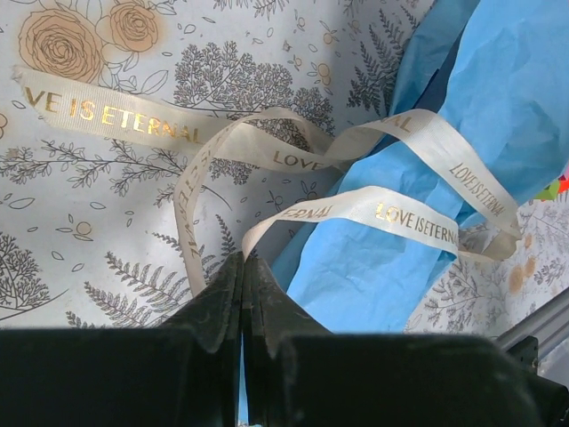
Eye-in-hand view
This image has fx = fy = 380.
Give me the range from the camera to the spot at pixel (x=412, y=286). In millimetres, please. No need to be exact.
274
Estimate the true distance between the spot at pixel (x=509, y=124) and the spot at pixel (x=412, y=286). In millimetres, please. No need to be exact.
140
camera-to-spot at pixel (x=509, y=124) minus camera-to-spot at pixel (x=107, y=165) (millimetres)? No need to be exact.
90
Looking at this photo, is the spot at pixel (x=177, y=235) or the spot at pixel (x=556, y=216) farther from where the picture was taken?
spot at pixel (x=556, y=216)
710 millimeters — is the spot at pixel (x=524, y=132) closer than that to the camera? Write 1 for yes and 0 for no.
1
